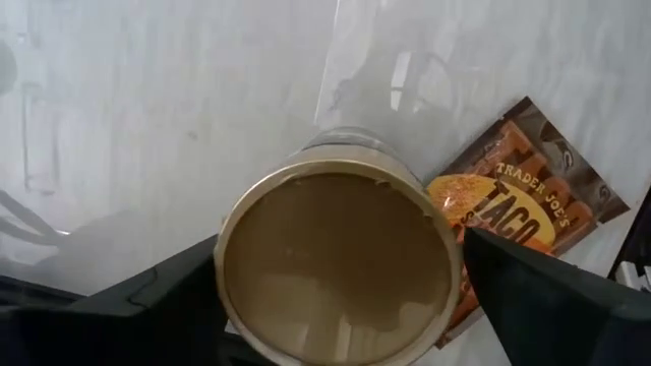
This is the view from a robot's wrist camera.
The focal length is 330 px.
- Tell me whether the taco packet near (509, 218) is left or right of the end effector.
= right
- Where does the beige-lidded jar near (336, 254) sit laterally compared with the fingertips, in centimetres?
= left 0.8
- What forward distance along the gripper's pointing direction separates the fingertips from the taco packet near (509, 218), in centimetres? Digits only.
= 6.0
